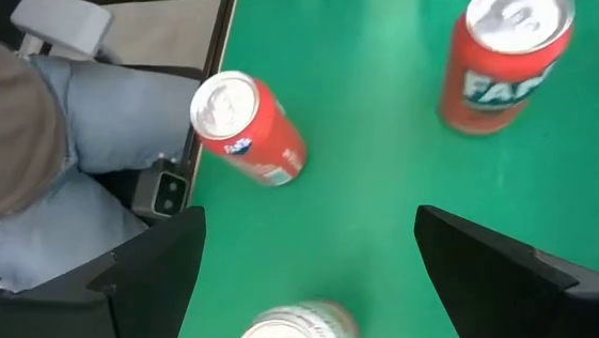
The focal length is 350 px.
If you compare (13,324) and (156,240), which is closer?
(13,324)

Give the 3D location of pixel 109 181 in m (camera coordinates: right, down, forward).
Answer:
(-0.417, 0.027, 0.739)

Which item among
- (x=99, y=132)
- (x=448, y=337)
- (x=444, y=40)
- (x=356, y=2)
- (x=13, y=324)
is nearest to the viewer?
(x=13, y=324)

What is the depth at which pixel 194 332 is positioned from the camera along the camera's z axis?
0.335 metres

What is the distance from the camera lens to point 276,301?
0.322m

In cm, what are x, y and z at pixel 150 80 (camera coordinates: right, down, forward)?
(-30.5, -18.0, 68.8)

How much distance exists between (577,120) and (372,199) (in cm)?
18.1

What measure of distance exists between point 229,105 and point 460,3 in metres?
0.269

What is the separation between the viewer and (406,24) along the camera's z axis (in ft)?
1.191

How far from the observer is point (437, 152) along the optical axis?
0.319 metres

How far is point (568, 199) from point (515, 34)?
15.5 cm

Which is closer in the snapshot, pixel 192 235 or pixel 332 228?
pixel 192 235

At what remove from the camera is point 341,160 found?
0.342 metres

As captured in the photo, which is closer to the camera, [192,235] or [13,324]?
[13,324]

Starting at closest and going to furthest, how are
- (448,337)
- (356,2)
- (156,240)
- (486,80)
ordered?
(156,240) → (486,80) → (448,337) → (356,2)

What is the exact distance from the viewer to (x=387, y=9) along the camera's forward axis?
0.374 meters

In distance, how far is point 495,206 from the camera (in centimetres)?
29.5

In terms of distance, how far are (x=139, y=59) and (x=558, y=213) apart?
1694 mm

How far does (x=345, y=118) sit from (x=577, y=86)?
0.199 metres

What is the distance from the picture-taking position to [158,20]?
161.2cm

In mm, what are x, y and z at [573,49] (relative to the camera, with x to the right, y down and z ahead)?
(243, -105, 313)

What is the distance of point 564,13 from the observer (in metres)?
0.202

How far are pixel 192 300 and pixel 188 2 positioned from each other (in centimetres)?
160.5
